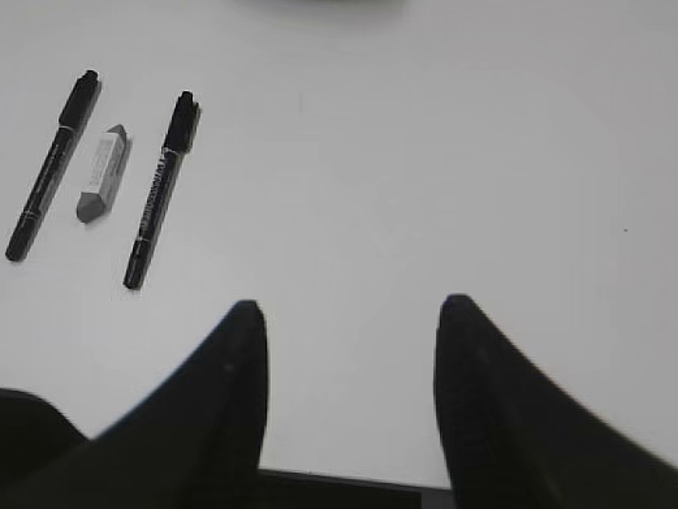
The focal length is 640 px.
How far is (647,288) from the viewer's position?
0.365 meters

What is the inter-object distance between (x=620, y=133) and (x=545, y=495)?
0.404m

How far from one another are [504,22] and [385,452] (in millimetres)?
321

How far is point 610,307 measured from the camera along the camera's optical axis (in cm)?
36.0

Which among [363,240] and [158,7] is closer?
[363,240]

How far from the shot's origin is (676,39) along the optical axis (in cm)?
46.0

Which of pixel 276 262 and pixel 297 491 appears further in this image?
pixel 276 262

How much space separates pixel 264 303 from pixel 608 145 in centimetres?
24.6

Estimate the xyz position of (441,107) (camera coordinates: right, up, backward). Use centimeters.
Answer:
(7.0, 10.0, -42.6)

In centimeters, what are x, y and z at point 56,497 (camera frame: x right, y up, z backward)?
(-2.7, -2.3, -6.5)

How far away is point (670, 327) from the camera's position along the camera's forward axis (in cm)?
35.5

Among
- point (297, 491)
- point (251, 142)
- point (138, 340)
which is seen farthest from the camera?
point (251, 142)

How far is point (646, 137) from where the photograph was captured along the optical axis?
417 mm

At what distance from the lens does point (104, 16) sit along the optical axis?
458 mm

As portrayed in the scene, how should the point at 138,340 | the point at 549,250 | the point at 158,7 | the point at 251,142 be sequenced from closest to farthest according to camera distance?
1. the point at 138,340
2. the point at 549,250
3. the point at 251,142
4. the point at 158,7

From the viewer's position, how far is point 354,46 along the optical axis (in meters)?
0.451

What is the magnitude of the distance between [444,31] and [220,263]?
0.788 feet

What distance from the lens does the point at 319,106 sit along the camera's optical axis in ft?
1.389

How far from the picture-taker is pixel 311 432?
1.069 feet

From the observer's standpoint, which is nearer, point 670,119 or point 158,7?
point 670,119

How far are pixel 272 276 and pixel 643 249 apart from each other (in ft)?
0.721

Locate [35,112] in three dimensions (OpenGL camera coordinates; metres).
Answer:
(-0.195, 0.092, -0.416)

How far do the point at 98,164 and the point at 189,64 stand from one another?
10.4cm
